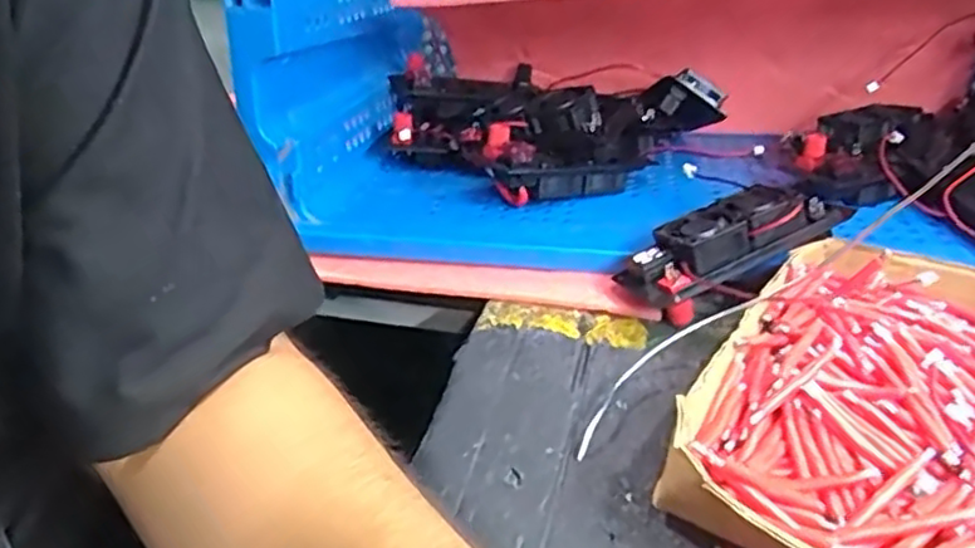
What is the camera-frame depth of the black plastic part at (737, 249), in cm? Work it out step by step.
Edge pixels: (613, 279), (855, 210)
Real span across the view ≈ 14.5 cm
Span in pixels = √((855 − 613)² + (279 − 210)²) = 252 px
Focal length ≈ 790 px
Depth = focal length × real span / span in pixels = 790 × 14.5 / 252 = 45.5 cm
